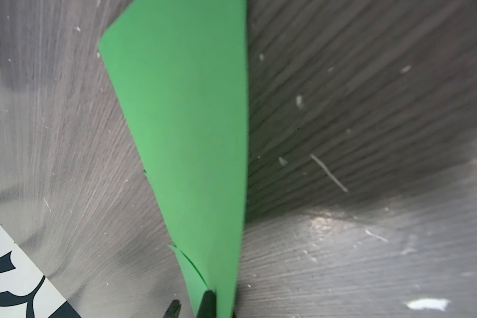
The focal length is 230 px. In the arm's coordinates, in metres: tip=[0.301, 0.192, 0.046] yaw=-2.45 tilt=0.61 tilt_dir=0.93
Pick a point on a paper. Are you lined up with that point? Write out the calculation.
Paper: at (173, 47)
Going straight down, the gripper lands at: (253, 246)
Offset right in the picture ≈ -0.038 m
Offset up in the picture ≈ 0.081 m
Picture right, in the arm's axes = (cos(yaw), sin(yaw)) = (cos(-2.45), sin(-2.45)) = (-0.770, -0.638)
Picture up, in the arm's axes = (-sin(yaw), cos(yaw)) = (0.638, -0.770)
Move = offset right · picture right + offset up · picture up = -0.038 · (-0.770, -0.638) + 0.081 · (0.638, -0.770) = (0.081, -0.038) m
Target = tip + move = (0.301, 0.192) + (0.081, -0.038) = (0.382, 0.154) m
Distance to move = √(0.081² + (-0.038)²) = 0.089 m
Lined up (within 0.02 m)? 0.089 ≥ 0.02, so no
